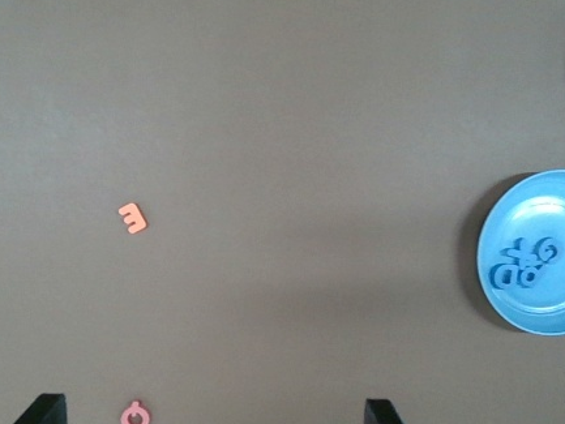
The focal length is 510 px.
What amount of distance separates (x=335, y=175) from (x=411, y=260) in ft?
0.46

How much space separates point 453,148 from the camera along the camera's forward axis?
2.040ft

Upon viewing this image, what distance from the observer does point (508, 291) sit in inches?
24.94

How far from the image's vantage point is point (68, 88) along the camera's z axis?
55.4 centimetres

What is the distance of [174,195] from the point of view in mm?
576

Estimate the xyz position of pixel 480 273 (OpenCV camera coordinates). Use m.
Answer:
(0.232, 0.073, 0.607)

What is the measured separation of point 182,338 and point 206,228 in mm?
133

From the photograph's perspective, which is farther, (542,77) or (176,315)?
(542,77)

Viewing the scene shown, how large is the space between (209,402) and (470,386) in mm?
327

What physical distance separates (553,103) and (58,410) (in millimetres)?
662

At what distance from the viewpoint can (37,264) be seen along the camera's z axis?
1.829 feet

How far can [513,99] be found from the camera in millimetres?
630

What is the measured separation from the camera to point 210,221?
58.4cm

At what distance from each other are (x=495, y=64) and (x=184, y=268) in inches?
17.34

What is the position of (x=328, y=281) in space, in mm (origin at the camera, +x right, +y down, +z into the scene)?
(54, 83, 608)

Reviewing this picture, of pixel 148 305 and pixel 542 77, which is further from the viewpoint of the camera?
pixel 542 77

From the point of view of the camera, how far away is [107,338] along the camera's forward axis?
573mm

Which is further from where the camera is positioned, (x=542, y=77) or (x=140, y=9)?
(x=542, y=77)

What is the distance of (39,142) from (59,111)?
0.04 meters

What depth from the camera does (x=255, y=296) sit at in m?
0.60

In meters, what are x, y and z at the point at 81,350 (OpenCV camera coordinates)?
(-0.235, 0.162, 0.569)
